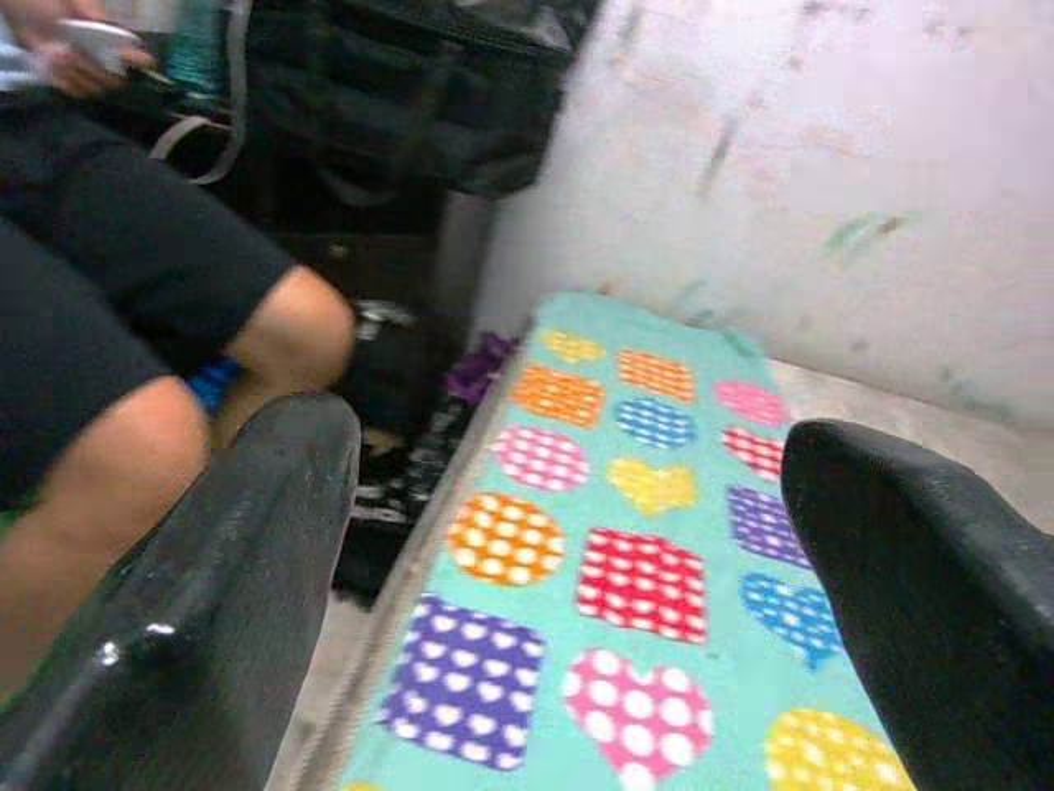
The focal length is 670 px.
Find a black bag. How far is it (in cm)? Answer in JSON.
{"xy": [392, 91], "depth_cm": 91.4}
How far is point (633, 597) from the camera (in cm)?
67.1
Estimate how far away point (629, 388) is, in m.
1.058
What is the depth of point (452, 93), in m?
0.911
